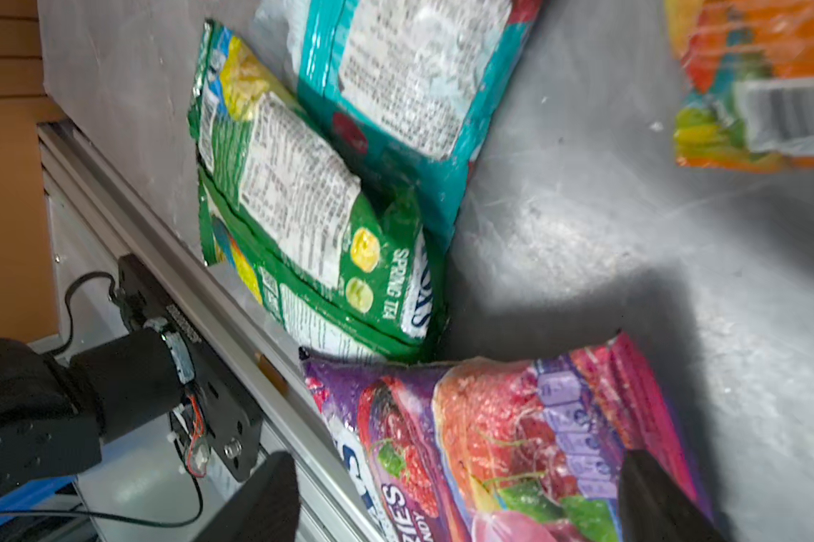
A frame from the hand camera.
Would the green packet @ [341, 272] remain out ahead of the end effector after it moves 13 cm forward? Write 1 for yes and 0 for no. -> 0
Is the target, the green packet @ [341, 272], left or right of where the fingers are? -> Left.
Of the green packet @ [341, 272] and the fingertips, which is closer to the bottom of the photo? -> The fingertips.
